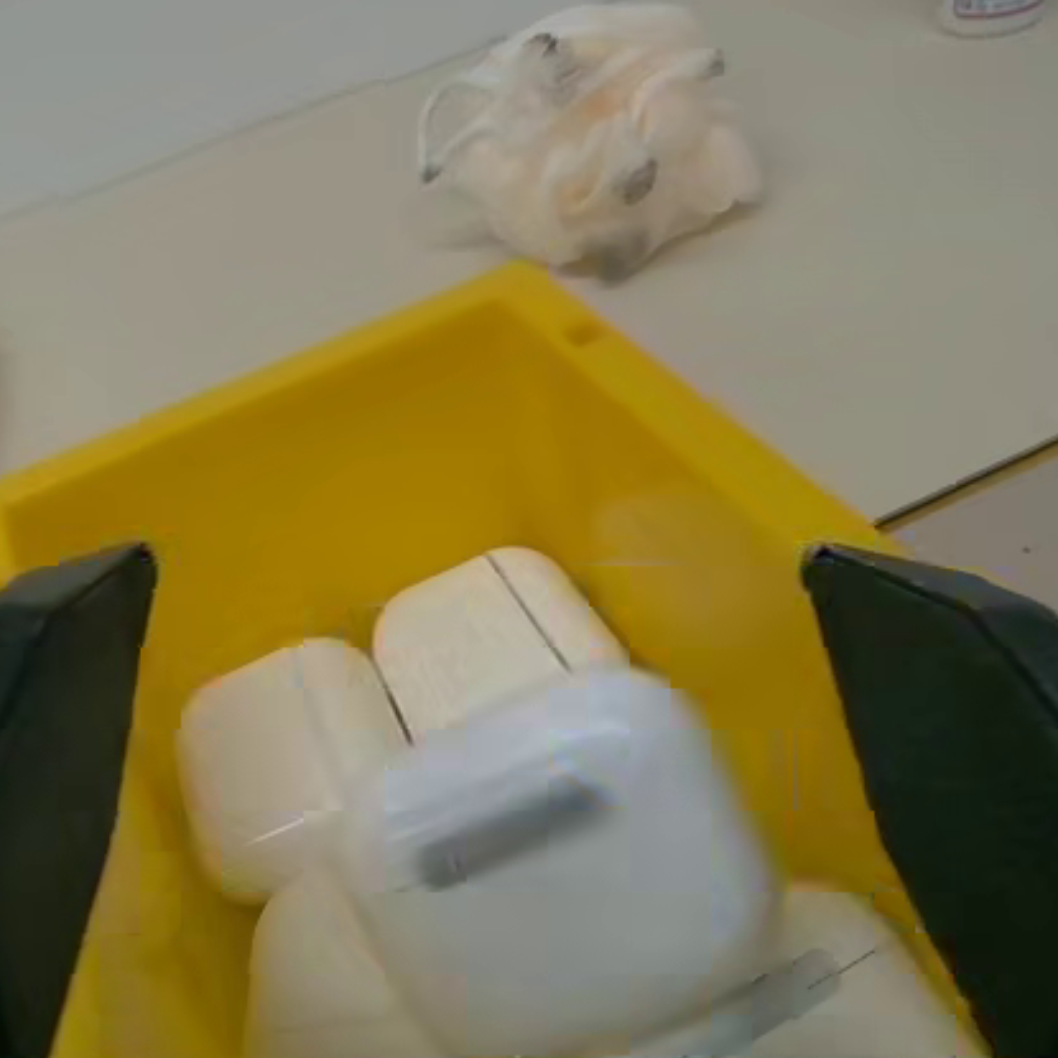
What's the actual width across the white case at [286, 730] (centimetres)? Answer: 4.1
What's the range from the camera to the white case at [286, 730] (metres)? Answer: 0.188
